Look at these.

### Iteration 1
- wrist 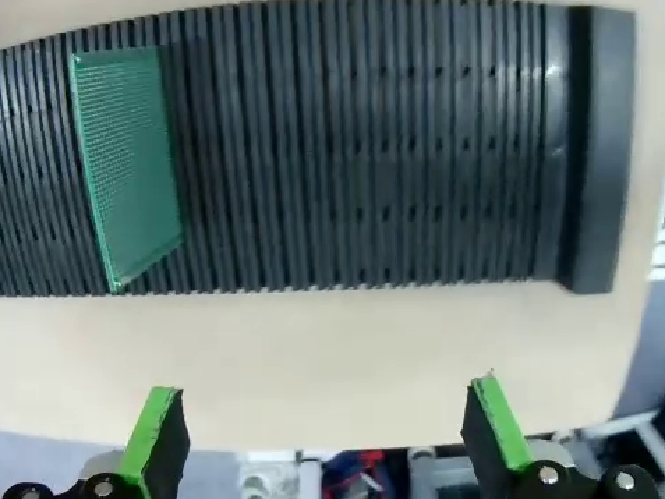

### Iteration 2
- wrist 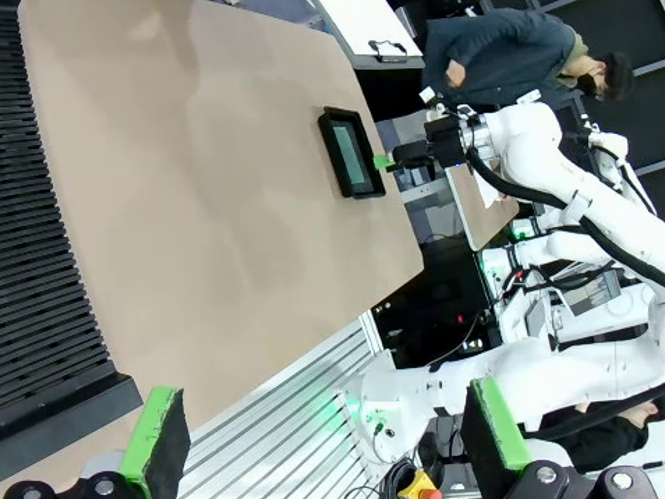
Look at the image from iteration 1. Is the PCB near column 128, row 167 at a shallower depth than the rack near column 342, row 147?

yes

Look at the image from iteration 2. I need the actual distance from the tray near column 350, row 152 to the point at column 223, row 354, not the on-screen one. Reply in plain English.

Around 54.2 cm, point to point.

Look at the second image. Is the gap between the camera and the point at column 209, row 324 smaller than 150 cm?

yes

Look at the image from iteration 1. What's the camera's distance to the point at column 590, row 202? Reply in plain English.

The point at column 590, row 202 sits about 27.0 cm away.

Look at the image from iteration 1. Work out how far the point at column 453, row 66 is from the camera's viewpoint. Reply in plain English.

About 26.5 cm.

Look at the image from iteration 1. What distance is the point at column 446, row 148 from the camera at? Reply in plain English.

28.4 cm from the camera.

